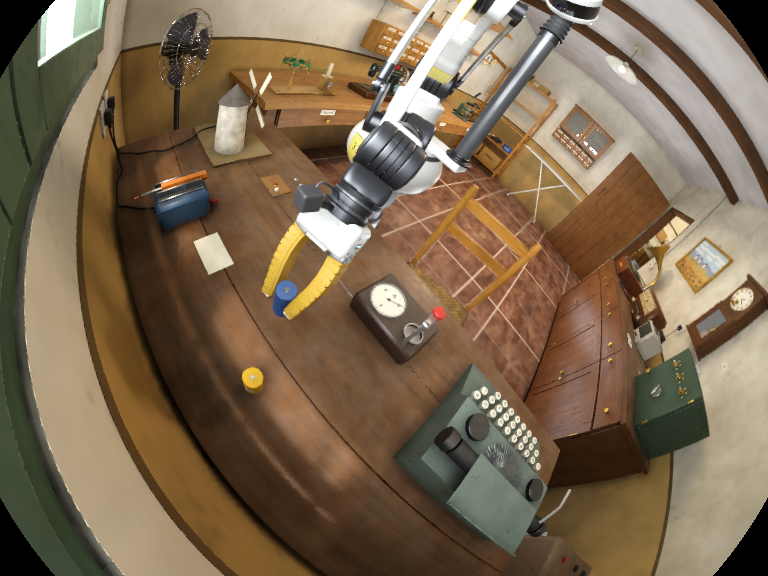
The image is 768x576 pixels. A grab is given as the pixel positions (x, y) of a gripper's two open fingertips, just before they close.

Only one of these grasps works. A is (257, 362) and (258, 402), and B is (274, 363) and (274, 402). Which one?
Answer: A

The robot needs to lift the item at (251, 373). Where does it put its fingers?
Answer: [[237, 383], [269, 380]]

